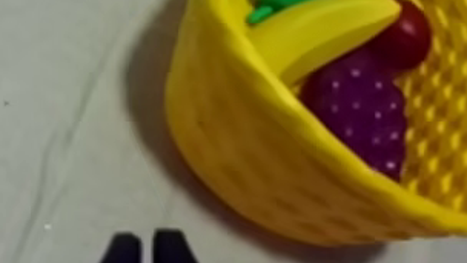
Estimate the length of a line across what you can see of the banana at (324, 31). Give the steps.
Actual span ≈ 3.2 cm
Endpoints: (304, 3), (340, 55)
Span in pixels = √((340 - 304)² + (55 - 3)²) = 63 px
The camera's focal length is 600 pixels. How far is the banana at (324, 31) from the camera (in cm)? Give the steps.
Depth = focal length × actual span / span in pixels = 600 × 3.2 / 63 = 30.5 cm
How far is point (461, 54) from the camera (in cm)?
34.2
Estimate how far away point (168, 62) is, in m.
0.316
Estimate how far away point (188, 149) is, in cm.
27.9
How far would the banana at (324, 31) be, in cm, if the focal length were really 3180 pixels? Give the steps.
Depth = focal length × actual span / span in pixels = 3180 × 3.2 / 63 = 161.5 cm
